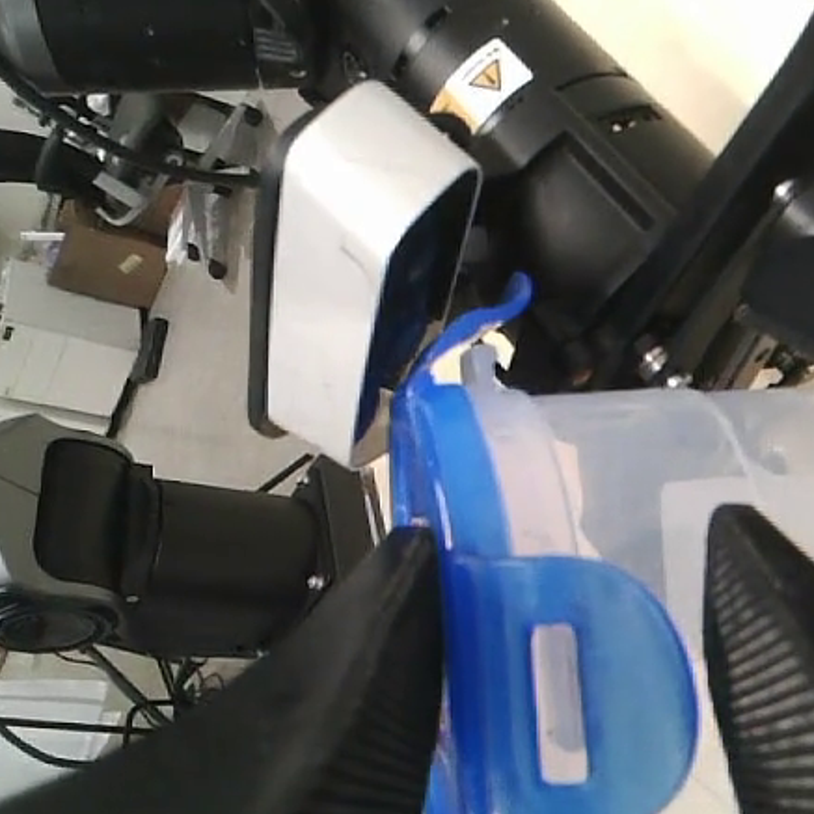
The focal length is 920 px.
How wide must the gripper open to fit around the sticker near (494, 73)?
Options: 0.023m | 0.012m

0.023m

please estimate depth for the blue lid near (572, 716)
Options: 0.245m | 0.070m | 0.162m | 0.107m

0.107m

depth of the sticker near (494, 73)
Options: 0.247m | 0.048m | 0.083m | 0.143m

0.247m

